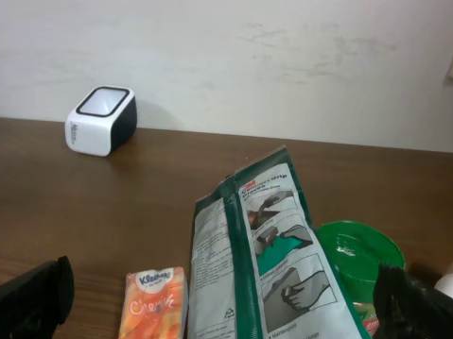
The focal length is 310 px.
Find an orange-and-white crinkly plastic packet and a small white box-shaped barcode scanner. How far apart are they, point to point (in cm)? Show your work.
Orange-and-white crinkly plastic packet: at (155, 306), depth ≈ 25.3 cm
Small white box-shaped barcode scanner: at (102, 119), depth ≈ 51.0 cm
Difference across the image ≈ 24.1 cm
Depth difference = 51.0 - 25.3 = 25.7 cm
Total distance = sqrt(difference across the image^2 + depth difference^2) = sqrt(24.1^2 + 25.7^2) = 35.2 cm
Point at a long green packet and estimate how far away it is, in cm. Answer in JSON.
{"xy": [267, 291], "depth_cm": 22.5}
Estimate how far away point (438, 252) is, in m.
0.354
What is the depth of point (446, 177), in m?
0.513
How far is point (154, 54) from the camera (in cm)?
57.1
